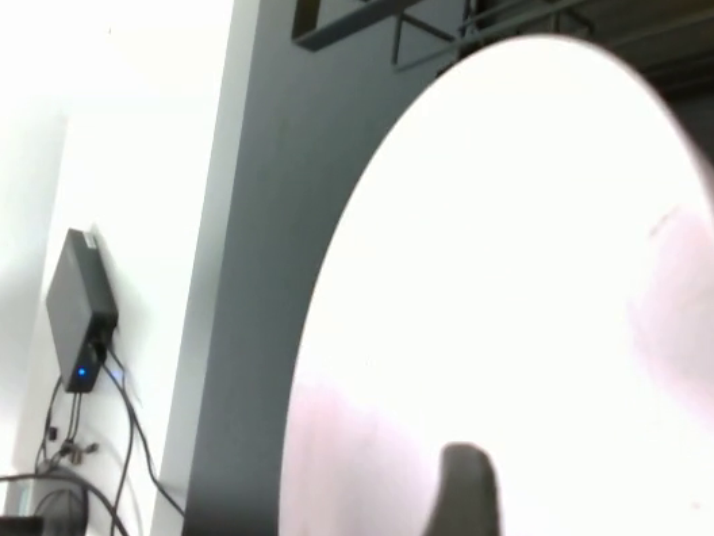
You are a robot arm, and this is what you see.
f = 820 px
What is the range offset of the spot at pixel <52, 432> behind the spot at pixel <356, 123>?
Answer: roughly 0.455 metres
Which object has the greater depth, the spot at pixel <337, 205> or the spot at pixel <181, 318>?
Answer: the spot at pixel <181, 318>
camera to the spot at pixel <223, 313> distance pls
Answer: roughly 0.697 metres
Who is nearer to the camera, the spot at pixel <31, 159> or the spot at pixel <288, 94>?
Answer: the spot at pixel <288, 94>
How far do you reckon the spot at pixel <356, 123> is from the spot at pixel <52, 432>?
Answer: roughly 0.665 metres
